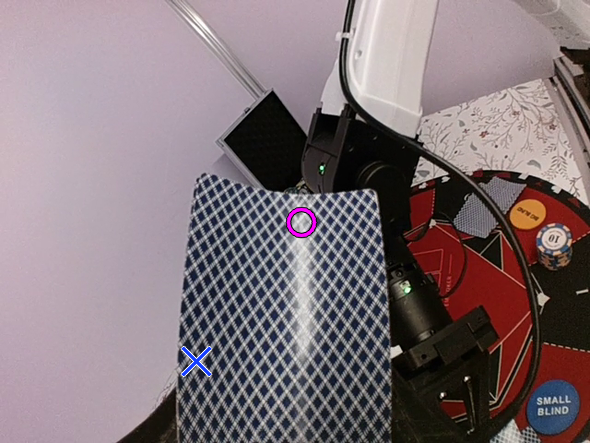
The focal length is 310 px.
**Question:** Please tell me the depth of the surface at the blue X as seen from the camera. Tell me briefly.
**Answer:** 7.0 cm, roughly.

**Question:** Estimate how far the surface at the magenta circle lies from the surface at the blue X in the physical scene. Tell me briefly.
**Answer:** Straight line: 5.0 cm.

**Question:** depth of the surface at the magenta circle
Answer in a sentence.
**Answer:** It's about 9.5 cm away.

